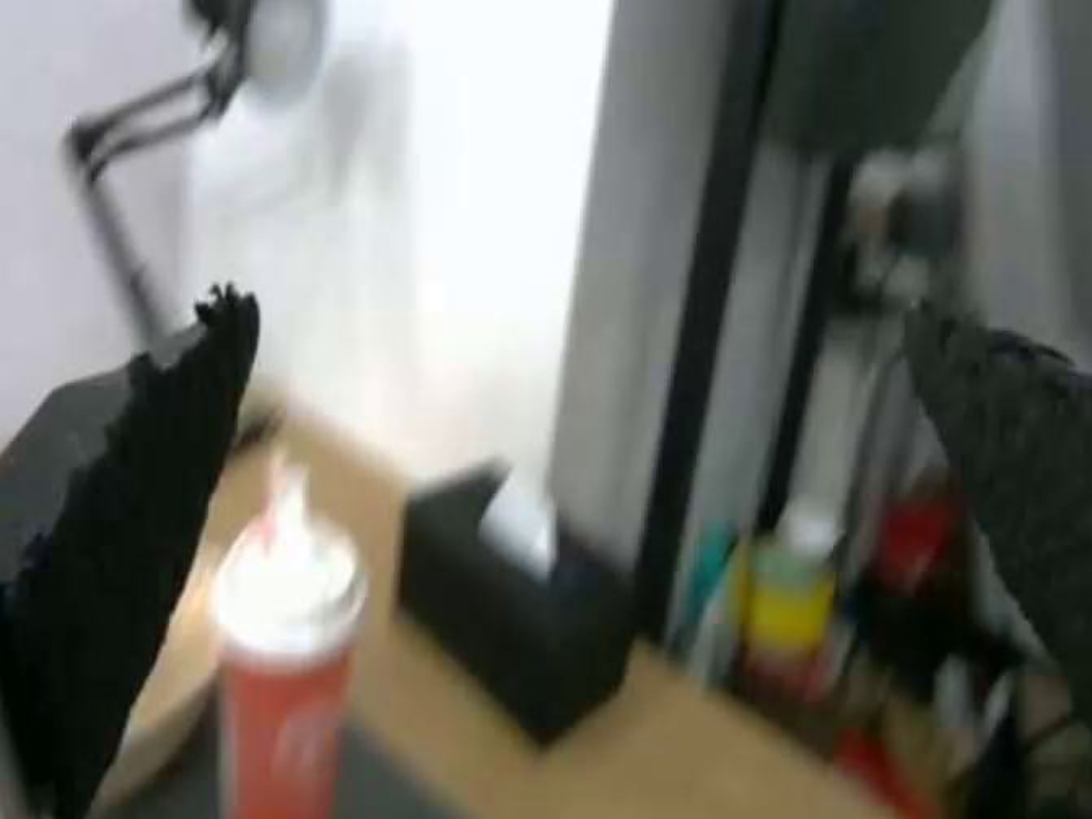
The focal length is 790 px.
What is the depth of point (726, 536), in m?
1.06
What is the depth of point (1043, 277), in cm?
238.9
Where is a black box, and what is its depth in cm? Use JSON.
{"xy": [521, 624], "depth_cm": 66.6}
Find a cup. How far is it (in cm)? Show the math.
Pixel: (285, 683)
Opposite edges: (218, 652), (352, 652)
Span in pixels = 352 - 218 = 134 px
Real span ≈ 7.3 cm
Depth = focal length · real span / span in pixels = 790 · 7.3 / 134 = 43.0 cm
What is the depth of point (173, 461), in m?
0.10
